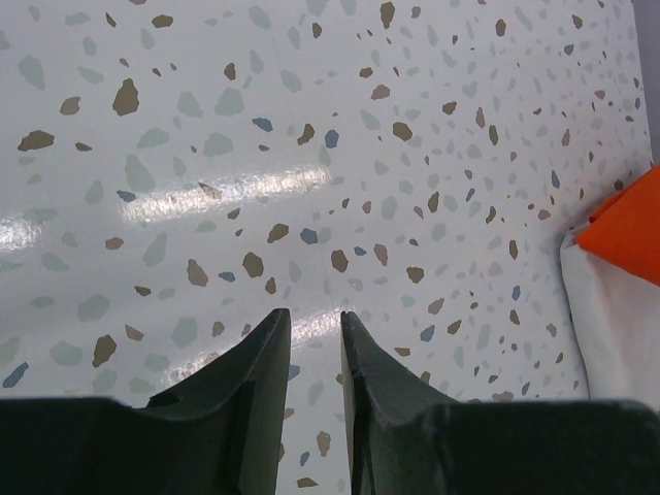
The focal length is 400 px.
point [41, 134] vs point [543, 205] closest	point [41, 134]
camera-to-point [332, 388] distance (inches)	13
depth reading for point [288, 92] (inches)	12
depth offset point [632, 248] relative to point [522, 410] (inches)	14
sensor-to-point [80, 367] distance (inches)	10
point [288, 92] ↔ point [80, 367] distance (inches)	9
